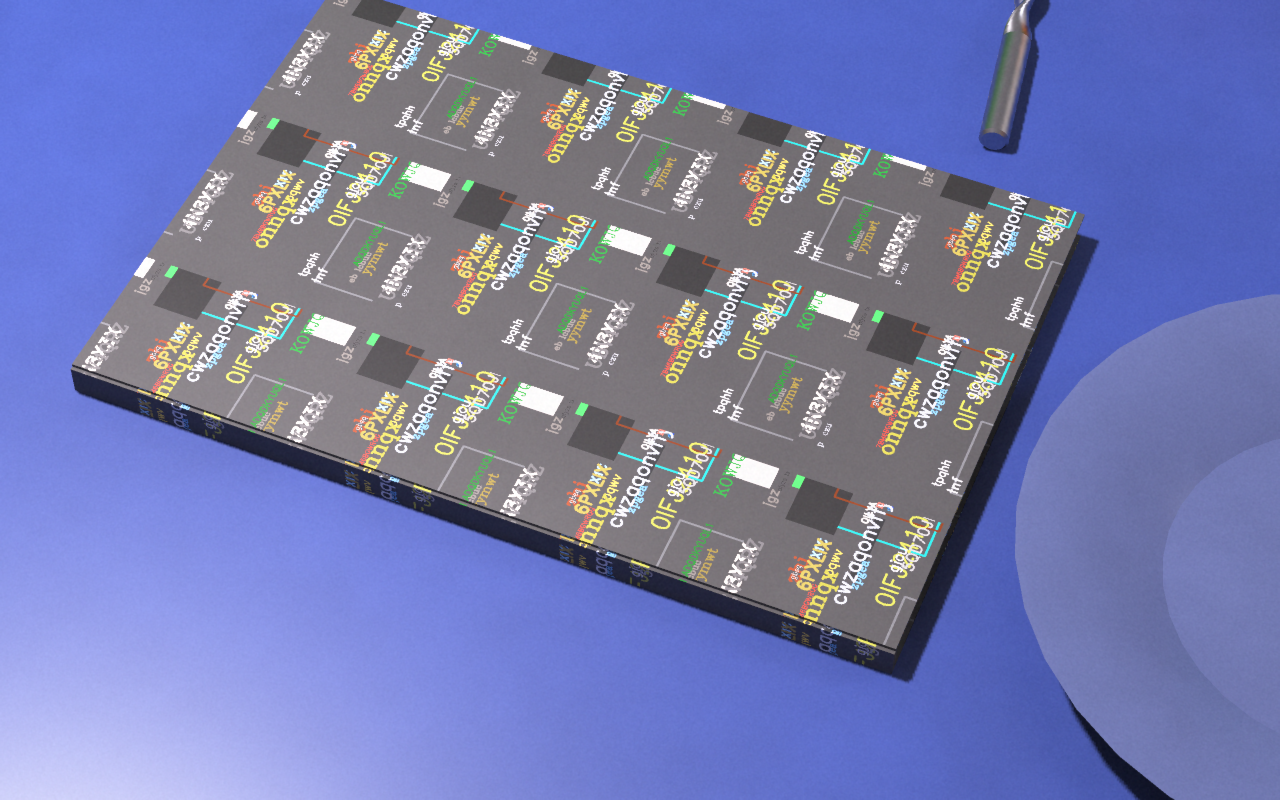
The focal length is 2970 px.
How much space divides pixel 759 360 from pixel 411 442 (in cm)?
9.6

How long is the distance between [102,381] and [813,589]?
198 millimetres

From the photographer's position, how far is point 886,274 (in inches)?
31.97

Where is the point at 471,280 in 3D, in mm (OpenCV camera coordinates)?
(-46, -33, 809)

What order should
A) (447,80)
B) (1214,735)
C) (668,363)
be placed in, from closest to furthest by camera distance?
(1214,735)
(668,363)
(447,80)

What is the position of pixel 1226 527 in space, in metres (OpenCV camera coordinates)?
(0.151, 0.033, 0.766)

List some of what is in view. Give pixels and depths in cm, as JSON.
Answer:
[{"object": "book", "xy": [596, 320], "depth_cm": 80.0}]

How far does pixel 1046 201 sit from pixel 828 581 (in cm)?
15.5

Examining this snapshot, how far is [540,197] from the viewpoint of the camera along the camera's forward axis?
828 millimetres

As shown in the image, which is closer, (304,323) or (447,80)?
(304,323)

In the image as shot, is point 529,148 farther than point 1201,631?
Yes

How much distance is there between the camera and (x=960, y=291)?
80.8 cm

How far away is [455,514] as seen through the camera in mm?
767

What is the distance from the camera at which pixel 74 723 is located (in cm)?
73.0

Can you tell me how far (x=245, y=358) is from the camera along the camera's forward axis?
0.791 meters

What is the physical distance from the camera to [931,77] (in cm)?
87.3

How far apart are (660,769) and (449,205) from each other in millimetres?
186

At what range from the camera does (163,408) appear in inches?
30.91
